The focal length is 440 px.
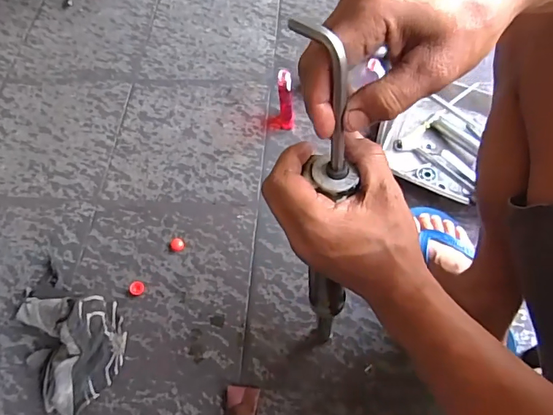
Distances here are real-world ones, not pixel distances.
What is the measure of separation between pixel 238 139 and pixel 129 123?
0.749ft

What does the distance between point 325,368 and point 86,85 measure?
0.75 meters

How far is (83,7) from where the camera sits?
1059 millimetres

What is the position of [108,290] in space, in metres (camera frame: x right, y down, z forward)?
(-0.275, 0.135, 0.721)

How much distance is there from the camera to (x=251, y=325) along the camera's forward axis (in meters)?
0.68

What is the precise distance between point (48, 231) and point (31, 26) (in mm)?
563

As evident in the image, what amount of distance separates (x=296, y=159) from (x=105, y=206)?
0.59m

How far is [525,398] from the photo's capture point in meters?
0.28

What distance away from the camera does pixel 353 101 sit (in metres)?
0.26

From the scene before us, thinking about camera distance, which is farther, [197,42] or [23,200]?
[197,42]

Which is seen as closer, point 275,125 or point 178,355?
point 178,355

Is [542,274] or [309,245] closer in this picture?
[309,245]

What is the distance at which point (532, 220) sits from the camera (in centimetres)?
43.5

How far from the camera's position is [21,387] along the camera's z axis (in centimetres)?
65.7

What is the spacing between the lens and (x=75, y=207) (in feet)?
2.62

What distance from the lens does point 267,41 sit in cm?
96.6

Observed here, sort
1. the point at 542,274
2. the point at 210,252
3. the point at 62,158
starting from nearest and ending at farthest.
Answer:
the point at 542,274 → the point at 210,252 → the point at 62,158

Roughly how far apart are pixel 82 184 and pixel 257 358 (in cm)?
45.8

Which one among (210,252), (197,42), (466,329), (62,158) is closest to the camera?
(466,329)

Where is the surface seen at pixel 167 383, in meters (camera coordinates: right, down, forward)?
(-0.162, 0.261, 0.651)

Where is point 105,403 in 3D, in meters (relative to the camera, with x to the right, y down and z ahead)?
(-0.250, 0.287, 0.643)

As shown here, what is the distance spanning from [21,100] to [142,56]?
26.8 cm

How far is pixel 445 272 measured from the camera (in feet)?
2.04
